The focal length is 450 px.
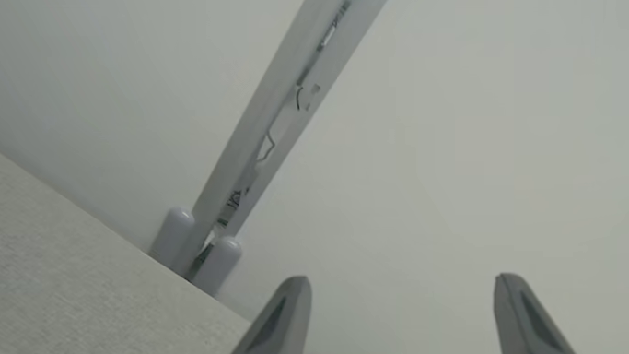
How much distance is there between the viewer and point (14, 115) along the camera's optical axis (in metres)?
0.635

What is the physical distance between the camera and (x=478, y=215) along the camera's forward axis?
0.523m

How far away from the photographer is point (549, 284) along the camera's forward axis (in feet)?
1.641

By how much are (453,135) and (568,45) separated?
0.148m

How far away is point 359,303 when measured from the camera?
0.593 metres

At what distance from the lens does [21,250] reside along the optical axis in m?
0.388

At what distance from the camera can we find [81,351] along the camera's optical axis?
0.334 meters

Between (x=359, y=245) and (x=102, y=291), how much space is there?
293 mm

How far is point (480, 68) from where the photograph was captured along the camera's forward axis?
49.0 cm

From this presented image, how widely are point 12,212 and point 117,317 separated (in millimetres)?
129

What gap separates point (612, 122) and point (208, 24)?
0.450 meters

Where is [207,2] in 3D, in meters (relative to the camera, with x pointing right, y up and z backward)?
(-0.109, 0.182, -0.541)

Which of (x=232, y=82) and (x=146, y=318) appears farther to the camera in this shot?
(x=232, y=82)

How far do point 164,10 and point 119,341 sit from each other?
361 mm

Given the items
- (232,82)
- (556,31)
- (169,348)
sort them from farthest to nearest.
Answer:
1. (232,82)
2. (556,31)
3. (169,348)

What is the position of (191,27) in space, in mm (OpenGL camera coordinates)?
(-130, 159, -553)

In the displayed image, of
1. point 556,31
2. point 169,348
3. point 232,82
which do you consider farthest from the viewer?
point 232,82

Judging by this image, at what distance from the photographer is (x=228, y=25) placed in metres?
0.542

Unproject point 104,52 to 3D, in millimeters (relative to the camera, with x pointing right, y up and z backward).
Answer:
(-233, 138, -588)

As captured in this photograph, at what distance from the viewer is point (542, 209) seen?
49.9cm

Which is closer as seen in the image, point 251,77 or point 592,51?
point 592,51

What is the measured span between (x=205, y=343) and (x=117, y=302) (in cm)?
7.7

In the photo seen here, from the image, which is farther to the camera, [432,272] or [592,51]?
[432,272]
